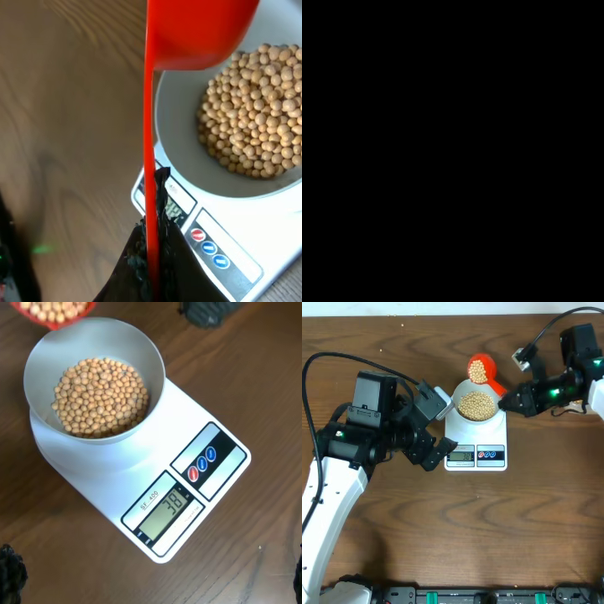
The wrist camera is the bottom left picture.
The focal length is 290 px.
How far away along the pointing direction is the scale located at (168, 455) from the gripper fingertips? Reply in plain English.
In the pointing direction, the distance still to close between the jaws and the scale located at (168, 455) is 200 mm.
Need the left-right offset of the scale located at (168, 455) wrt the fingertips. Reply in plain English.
Measured left/right from the fingertips, the scale located at (168, 455) sits 8 mm right.
